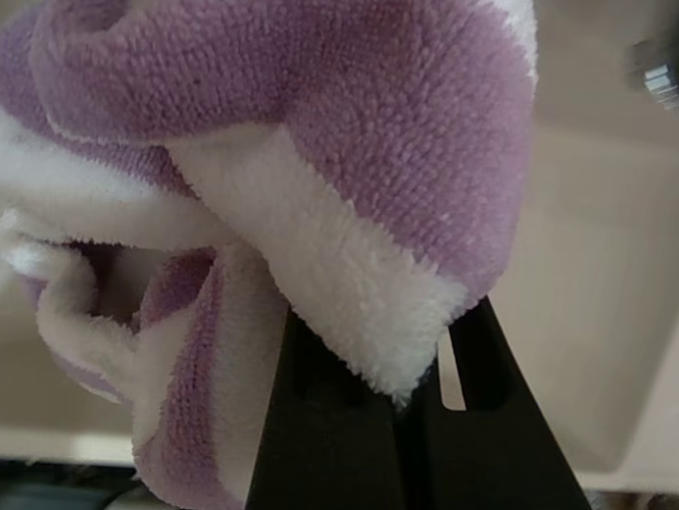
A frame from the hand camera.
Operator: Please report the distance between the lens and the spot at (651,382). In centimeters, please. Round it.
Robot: about 60 centimeters
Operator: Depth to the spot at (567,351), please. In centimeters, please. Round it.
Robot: about 62 centimeters
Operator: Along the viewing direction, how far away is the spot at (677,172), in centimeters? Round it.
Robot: about 59 centimeters
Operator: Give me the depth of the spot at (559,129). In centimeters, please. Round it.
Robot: about 58 centimeters
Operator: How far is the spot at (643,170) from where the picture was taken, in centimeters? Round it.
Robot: about 59 centimeters
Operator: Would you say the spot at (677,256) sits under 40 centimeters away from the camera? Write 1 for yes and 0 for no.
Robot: 0
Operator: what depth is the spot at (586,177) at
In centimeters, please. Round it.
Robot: about 60 centimeters
